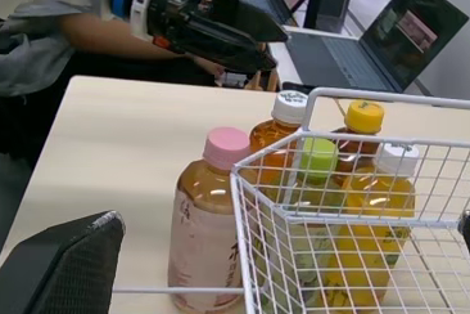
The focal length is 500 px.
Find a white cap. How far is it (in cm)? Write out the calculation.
Location: (290, 103)
Endpoints: (286, 123), (293, 92)
Apparent size = √((293 - 286)² + (123 - 92)²) = 32 px
Actual size ≈ 2.4 cm
Distance = focal length × actual size / apparent size = 500 × 2.4 / 32 = 37.5 cm
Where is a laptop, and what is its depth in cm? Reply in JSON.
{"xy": [419, 22], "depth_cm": 108.6}
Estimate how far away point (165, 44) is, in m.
0.391
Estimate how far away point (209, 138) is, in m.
0.329
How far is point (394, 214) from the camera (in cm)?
35.2
